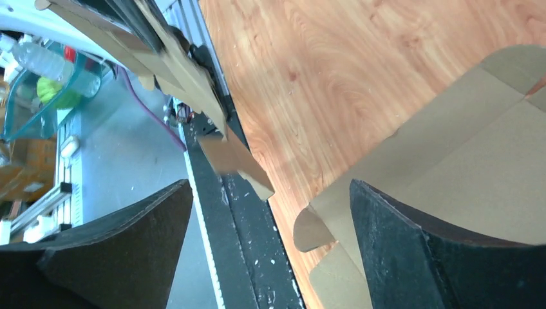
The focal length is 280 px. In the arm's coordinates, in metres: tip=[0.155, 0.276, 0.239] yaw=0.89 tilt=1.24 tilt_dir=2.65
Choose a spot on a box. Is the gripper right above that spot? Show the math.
Box: pixel (458, 164)
Spot straight below the gripper: (354, 218)
Offset right in the picture ~ 0.117 m
Offset up in the picture ~ 0.052 m
Picture right, in the arm's axes = (cos(yaw), sin(yaw)) = (cos(0.89), sin(0.89)) = (0.629, 0.777)
Picture up, in the arm's axes = (-sin(yaw), cos(yaw)) = (-0.777, 0.629)
Move = offset right * picture right + offset up * picture up = 0.117 * (0.629, 0.777) + 0.052 * (-0.777, 0.629) = (0.033, 0.124) m
Goal = tip + move = (0.155, 0.276) + (0.033, 0.124) = (0.188, 0.400) m
Length of the move = sqrt(0.033**2 + 0.124**2) = 0.128 m
Lined up (within 0.02 m)? 0.128 >= 0.02, so no
